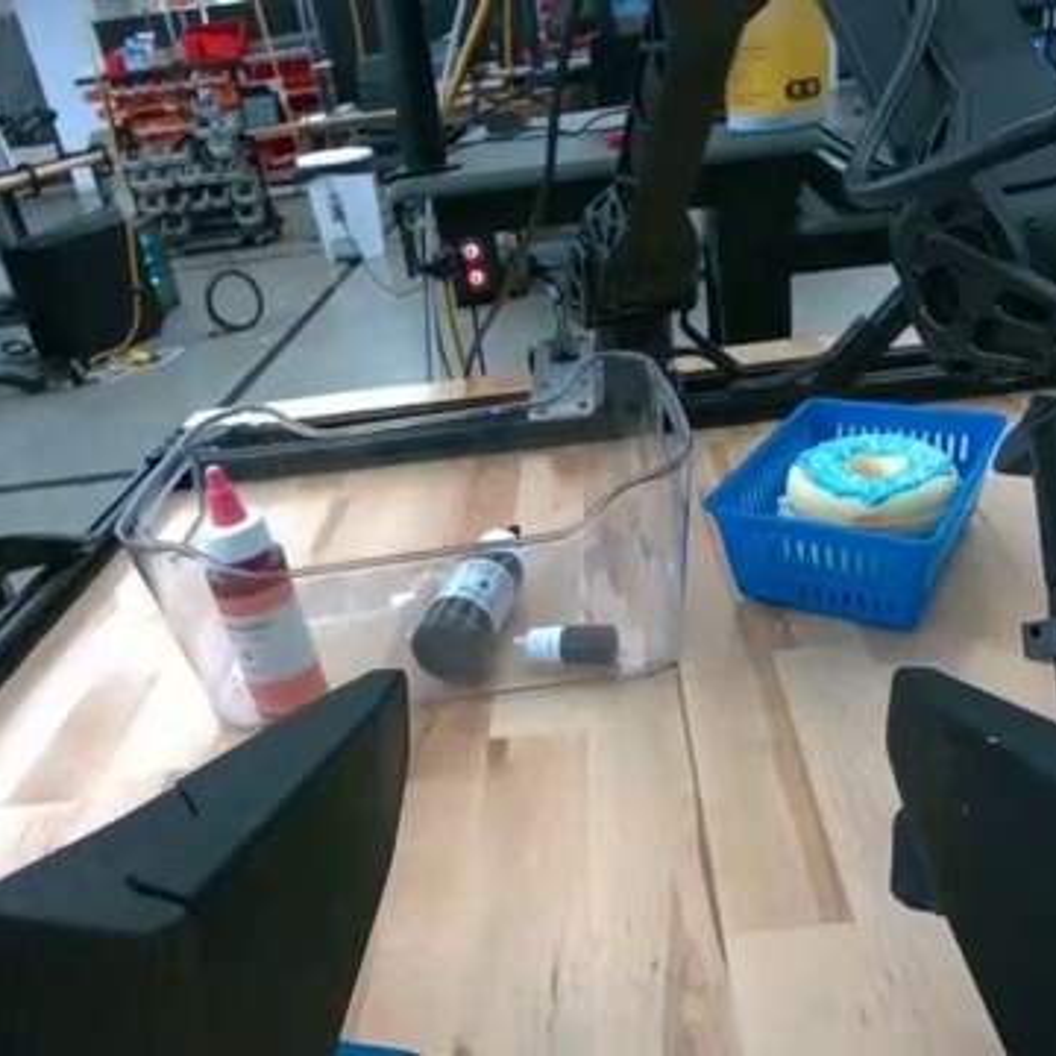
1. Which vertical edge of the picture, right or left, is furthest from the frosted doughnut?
left
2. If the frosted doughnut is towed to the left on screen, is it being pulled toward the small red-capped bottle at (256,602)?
yes
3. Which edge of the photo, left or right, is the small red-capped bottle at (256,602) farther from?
right
